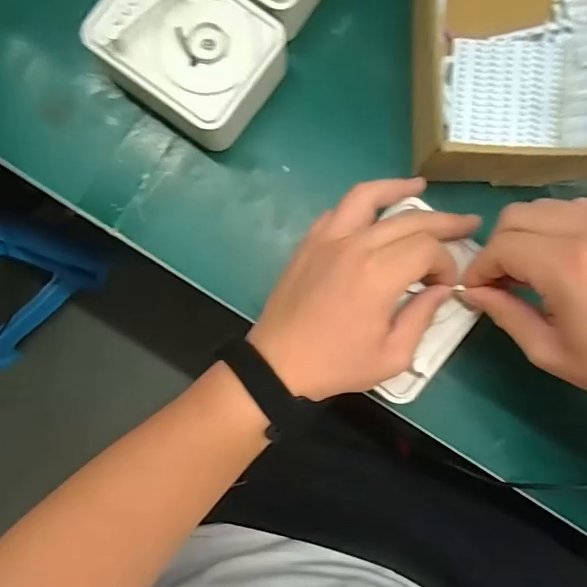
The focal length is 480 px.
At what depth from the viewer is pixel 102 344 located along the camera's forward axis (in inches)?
48.04

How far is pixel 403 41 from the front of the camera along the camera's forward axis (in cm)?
40.4

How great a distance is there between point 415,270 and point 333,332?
6.1 centimetres

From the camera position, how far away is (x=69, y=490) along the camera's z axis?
0.297 m

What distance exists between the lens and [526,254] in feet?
0.872

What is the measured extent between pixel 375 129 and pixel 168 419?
27.7 centimetres

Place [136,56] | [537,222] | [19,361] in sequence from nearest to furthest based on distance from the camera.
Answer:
[537,222] → [136,56] → [19,361]

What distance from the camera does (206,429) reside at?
289 millimetres

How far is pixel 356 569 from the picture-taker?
391mm

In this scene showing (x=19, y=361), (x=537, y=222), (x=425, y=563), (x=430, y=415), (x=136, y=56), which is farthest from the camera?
(x=19, y=361)

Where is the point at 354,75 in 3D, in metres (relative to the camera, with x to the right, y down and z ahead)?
(0.050, -0.176, 0.401)

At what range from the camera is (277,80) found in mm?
389

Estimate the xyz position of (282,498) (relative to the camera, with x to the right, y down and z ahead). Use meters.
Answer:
(-0.011, 0.204, 0.468)

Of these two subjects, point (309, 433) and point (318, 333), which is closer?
point (318, 333)

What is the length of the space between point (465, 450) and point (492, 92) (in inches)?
11.19

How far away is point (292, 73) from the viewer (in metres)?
0.399

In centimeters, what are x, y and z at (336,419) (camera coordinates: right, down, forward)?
(4.5, 13.2, 49.4)

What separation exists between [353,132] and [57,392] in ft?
3.512

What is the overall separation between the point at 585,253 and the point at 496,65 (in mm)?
221

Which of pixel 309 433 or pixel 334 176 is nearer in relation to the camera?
pixel 334 176

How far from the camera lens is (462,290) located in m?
0.328

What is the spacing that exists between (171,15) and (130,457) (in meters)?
0.311
